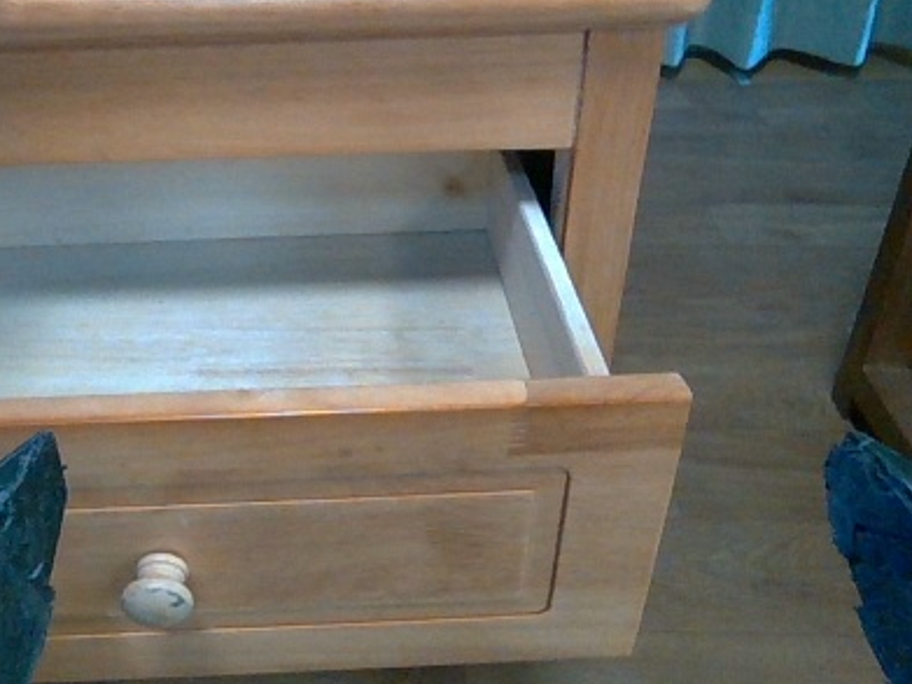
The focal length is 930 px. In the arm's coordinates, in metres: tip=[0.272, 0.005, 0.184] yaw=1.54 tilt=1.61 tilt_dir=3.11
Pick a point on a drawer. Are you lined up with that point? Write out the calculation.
Drawer: pixel (462, 486)
Spot straight below the gripper: below the image
Error right in the image ~ 0.025 m
Error up in the image ~ 0.172 m
Image right, in the arm's axes = (cos(yaw), sin(yaw)) = (cos(1.54), sin(1.54)) = (0.031, 1.000)
Image up, in the arm's axes = (-sin(yaw), cos(yaw)) = (-1.000, 0.031)
Move = error right * image right + error up * image up = 0.025 * (0.031, 1.000) + 0.172 * (-1.000, 0.031) = (-0.171, 0.030) m
Goal = tip + move = (0.272, 0.005) + (-0.171, 0.030) = (0.101, 0.035) m
Distance to move = sqrt((-0.171)**2 + 0.030**2) = 0.174 m
Lined up (within 0.02 m)? 0.174 >= 0.02, so no
